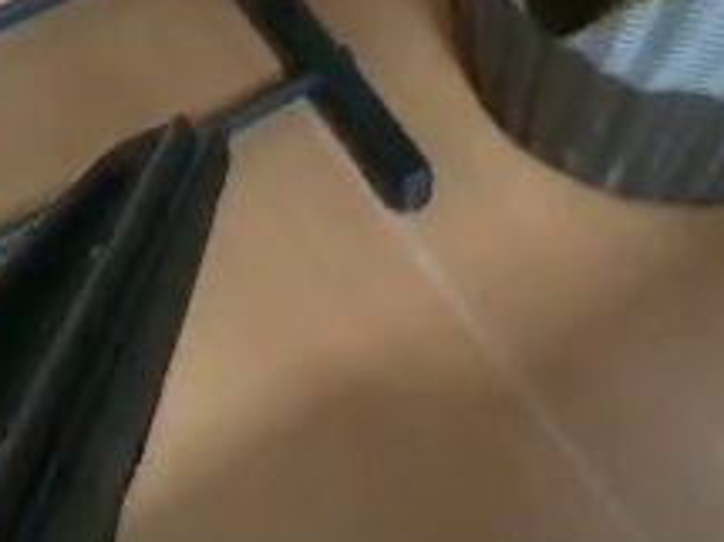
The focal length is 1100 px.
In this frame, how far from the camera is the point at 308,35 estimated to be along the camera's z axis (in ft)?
2.767

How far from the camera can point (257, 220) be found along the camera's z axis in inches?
32.03

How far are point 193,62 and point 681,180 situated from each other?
380 millimetres

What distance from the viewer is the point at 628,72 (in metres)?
0.698

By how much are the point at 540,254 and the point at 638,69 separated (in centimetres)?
17.5

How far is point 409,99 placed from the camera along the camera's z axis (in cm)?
85.1

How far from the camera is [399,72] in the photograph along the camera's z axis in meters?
0.860

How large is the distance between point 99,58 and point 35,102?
0.056 m

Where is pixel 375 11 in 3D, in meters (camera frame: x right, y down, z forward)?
(0.013, -0.209, 0.878)

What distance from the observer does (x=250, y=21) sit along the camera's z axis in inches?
34.40

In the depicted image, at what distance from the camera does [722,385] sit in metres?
0.782

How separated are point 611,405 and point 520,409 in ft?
0.216

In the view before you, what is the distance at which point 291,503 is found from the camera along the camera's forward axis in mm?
741

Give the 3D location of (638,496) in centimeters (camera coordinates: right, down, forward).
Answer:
(19.1, 15.4, 75.1)

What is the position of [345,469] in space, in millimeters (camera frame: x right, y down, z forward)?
(-8, 129, 750)

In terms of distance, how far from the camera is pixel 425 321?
2.586ft
